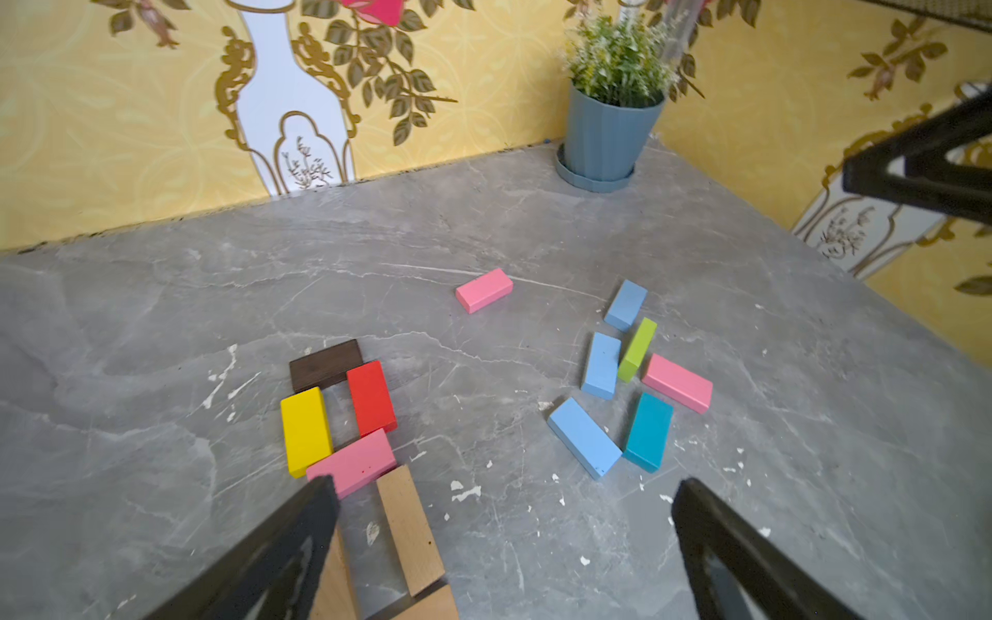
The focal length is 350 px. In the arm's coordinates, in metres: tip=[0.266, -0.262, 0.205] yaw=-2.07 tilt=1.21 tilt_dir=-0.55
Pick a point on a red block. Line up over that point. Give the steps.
Red block: pixel (367, 380)
Where the gripper would land: (466, 580)
Error right in the image ≈ -0.096 m
Error up in the image ≈ 0.131 m
Image right, in the arm's axes = (cos(yaw), sin(yaw)) = (cos(-2.07), sin(-2.07)) = (-0.479, -0.878)
Image up, in the arm's axes = (-sin(yaw), cos(yaw)) = (0.878, -0.479)
Move = error right * image right + error up * image up = -0.096 * (-0.479, -0.878) + 0.131 * (0.878, -0.479) = (0.161, 0.022) m
Target = tip + move = (0.266, -0.262) + (0.161, 0.022) = (0.427, -0.240) m
Distance to move = sqrt(0.161^2 + 0.022^2) = 0.162 m
Lined up before moving (within 0.02 m)? 0.162 >= 0.02, so no
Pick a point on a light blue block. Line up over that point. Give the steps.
Light blue block: pixel (597, 453)
Where the gripper would land: (466, 580)
Error right in the image ≈ 0.103 m
Error up in the image ≈ 0.077 m
Image right, in the arm's axes = (cos(yaw), sin(yaw)) = (cos(-2.07), sin(-2.07)) = (-0.479, -0.878)
Image up, in the arm's axes = (-sin(yaw), cos(yaw)) = (0.878, -0.479)
Move = error right * image right + error up * image up = 0.103 * (-0.479, -0.878) + 0.077 * (0.878, -0.479) = (0.018, -0.127) m
Target = tip + move = (0.266, -0.262) + (0.018, -0.127) = (0.284, -0.389) m
Distance to move = sqrt(0.018^2 + (-0.127)^2) = 0.128 m
Lined up before moving (within 0.02 m)? 0.128 >= 0.02, so no
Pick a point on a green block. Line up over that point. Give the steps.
Green block: pixel (635, 354)
Where the gripper would land: (466, 580)
Error right in the image ≈ 0.151 m
Error up in the image ≈ 0.158 m
Image right, in the arm's axes = (cos(yaw), sin(yaw)) = (cos(-2.07), sin(-2.07)) = (-0.479, -0.878)
Image up, in the arm's axes = (-sin(yaw), cos(yaw)) = (0.878, -0.479)
Move = error right * image right + error up * image up = 0.151 * (-0.479, -0.878) + 0.158 * (0.878, -0.479) = (0.066, -0.208) m
Target = tip + move = (0.266, -0.262) + (0.066, -0.208) = (0.332, -0.470) m
Distance to move = sqrt(0.066^2 + (-0.208)^2) = 0.218 m
Lined up before moving (within 0.02 m)? 0.218 >= 0.02, so no
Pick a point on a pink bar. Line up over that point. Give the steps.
Pink bar: pixel (680, 384)
Where the gripper would land: (466, 580)
Error right in the image ≈ 0.196 m
Error up in the image ≈ 0.139 m
Image right, in the arm's axes = (cos(yaw), sin(yaw)) = (cos(-2.07), sin(-2.07)) = (-0.479, -0.878)
Image up, in the arm's axes = (-sin(yaw), cos(yaw)) = (0.878, -0.479)
Move = error right * image right + error up * image up = 0.196 * (-0.479, -0.878) + 0.139 * (0.878, -0.479) = (0.028, -0.239) m
Target = tip + move = (0.266, -0.262) + (0.028, -0.239) = (0.294, -0.501) m
Distance to move = sqrt(0.028^2 + (-0.239)^2) = 0.241 m
Lined up before moving (within 0.02 m)? 0.241 >= 0.02, so no
